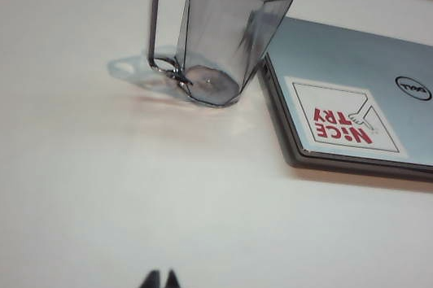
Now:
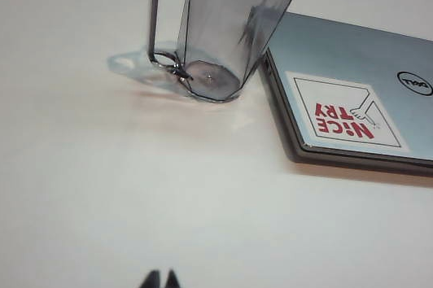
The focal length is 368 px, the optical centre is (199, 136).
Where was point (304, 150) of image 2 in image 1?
[303, 156]
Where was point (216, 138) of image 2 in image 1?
[215, 143]
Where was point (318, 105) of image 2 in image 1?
[317, 110]
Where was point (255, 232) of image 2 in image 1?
[255, 237]
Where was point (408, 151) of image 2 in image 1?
[407, 157]
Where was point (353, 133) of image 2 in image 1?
[352, 138]
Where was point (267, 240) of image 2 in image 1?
[266, 245]
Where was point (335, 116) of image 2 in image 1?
[334, 121]
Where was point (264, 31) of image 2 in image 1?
[264, 36]
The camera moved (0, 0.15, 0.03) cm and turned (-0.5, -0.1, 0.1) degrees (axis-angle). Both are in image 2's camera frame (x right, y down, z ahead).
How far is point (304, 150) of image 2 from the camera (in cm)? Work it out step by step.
In image 1: (303, 156)
Lens distortion: small
With the camera's turn undone = (303, 156) rotated by (0.5, 0.1, -0.1) degrees = (304, 153)
Disparity in y = 153 - 150 = 3 px, too small to triangulate
Estimated depth ≈ 28.1 cm
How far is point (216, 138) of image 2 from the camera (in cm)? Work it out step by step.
In image 1: (215, 143)
Lens distortion: small
With the camera's turn undone = (215, 143) rotated by (0.5, 0.1, -0.1) degrees = (216, 140)
Disparity in y = 140 - 138 = 2 px, too small to triangulate
Estimated depth ≈ 29.0 cm
